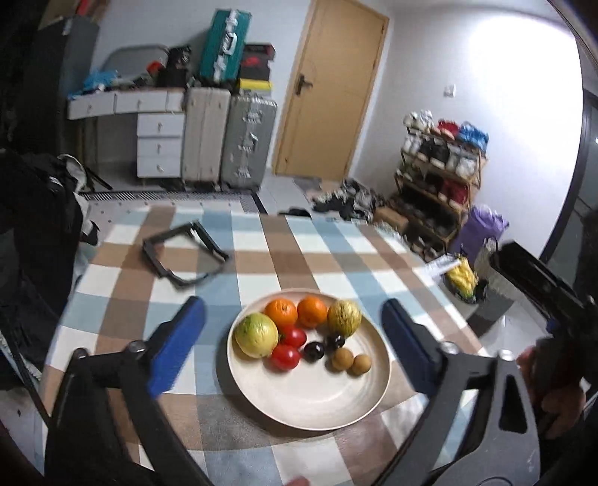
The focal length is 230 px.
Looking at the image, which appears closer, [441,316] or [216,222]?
[441,316]

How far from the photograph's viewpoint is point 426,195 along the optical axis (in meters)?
1.44

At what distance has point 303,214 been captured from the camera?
1571mm

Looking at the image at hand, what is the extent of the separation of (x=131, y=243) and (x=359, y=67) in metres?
2.55

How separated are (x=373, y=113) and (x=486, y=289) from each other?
217.2 cm

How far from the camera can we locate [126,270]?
28.7 cm

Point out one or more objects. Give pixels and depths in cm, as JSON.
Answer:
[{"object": "green guava", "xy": [257, 335], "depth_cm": 21.6}, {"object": "knobbly yellow fruit", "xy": [345, 318], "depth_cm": 26.7}, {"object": "cream plate", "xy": [314, 408], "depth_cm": 19.2}]

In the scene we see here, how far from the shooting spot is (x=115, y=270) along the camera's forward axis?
277 mm

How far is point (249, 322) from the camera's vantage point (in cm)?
22.6

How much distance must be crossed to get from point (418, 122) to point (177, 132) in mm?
1729

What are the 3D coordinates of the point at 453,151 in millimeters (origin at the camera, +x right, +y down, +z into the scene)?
(1077, -557, 1200)

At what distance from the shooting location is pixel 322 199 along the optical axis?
73.54 inches

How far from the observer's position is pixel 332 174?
2.54 m

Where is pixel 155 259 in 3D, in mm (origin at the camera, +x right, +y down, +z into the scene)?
(-210, 38, 304)

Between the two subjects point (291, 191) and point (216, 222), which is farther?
point (291, 191)

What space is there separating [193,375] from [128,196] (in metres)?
1.58

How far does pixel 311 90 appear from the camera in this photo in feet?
6.25

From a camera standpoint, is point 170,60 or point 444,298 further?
point 170,60
